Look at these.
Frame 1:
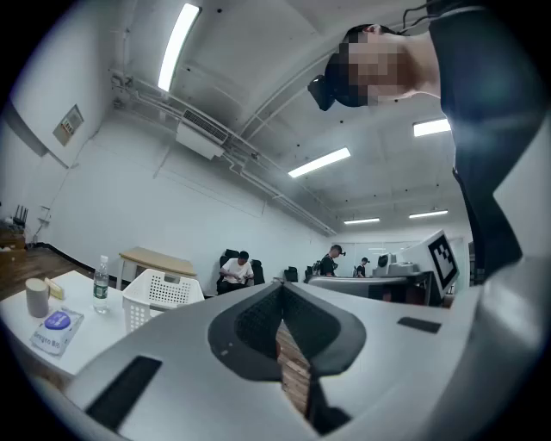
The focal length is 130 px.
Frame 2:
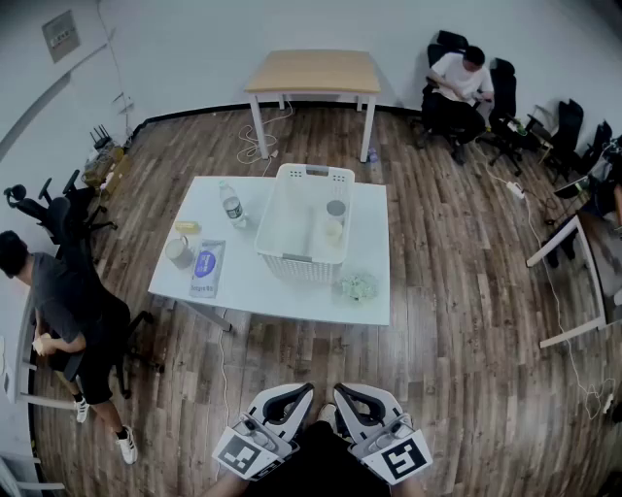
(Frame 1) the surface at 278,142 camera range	2.70 m
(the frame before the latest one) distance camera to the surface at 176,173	2.16 m
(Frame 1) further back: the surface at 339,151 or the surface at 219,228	the surface at 219,228
